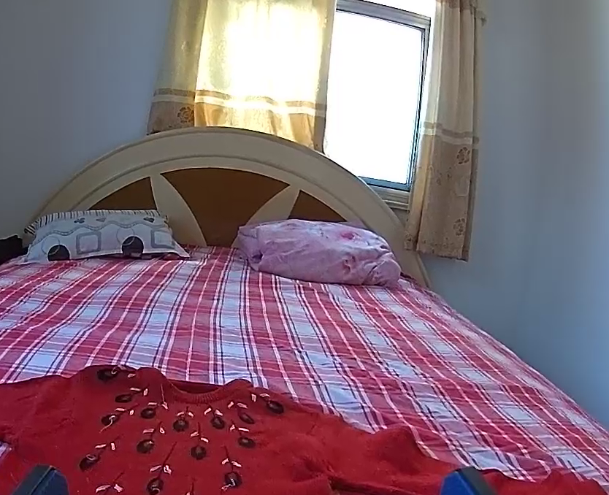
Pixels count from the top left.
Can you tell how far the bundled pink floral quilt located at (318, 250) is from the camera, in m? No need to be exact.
1.60 m

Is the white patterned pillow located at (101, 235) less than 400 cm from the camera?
Yes

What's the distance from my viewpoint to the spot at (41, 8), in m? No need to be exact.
1.82 m

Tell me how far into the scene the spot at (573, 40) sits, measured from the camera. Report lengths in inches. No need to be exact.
71 in

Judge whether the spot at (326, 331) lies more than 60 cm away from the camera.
Yes

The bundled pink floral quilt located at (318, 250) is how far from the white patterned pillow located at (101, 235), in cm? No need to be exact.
78 cm

